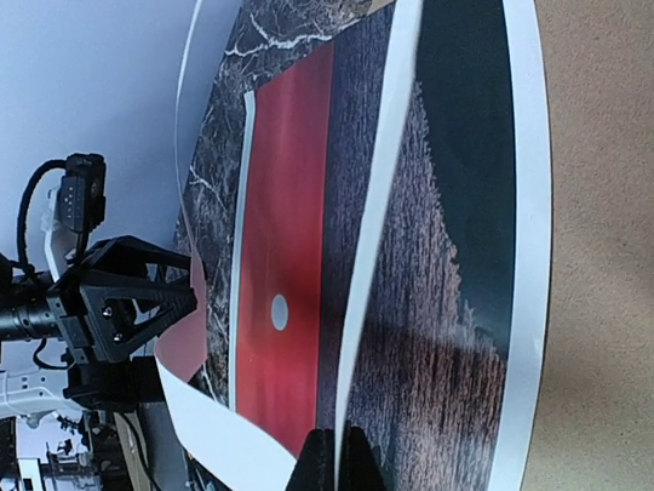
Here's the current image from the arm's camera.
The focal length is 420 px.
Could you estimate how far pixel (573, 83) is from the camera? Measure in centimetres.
13 cm

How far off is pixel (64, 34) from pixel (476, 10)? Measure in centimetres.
48 cm

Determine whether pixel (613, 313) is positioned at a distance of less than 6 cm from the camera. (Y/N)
N

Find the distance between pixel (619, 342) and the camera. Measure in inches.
5 in

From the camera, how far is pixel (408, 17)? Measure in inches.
8 in

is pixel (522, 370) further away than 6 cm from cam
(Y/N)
Y

